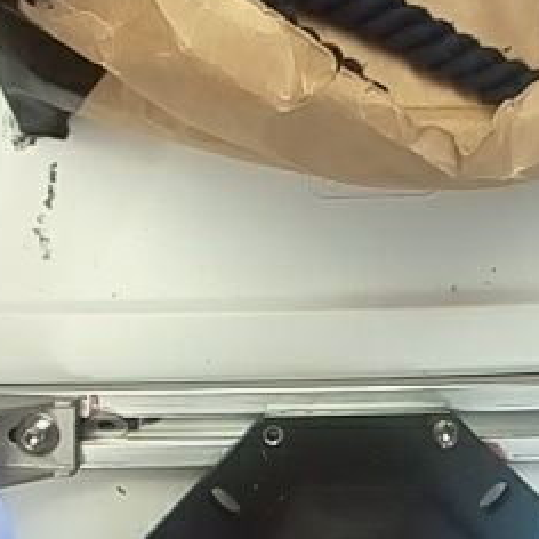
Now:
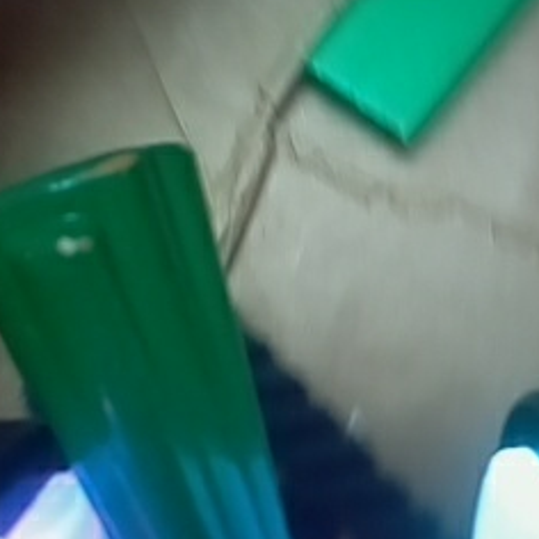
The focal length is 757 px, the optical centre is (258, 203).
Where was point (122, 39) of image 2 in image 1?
out of view
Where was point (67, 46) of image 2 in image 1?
out of view
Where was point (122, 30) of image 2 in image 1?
out of view
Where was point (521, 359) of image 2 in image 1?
out of view
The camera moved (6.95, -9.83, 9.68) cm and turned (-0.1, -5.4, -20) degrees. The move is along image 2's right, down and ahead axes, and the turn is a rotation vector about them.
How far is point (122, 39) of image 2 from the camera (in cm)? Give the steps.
Match in image 1: out of view, so can't triangulate
Depth: about 18.3 cm
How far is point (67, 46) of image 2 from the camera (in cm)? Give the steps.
Match in image 1: out of view, so can't triangulate
Depth: about 18.5 cm
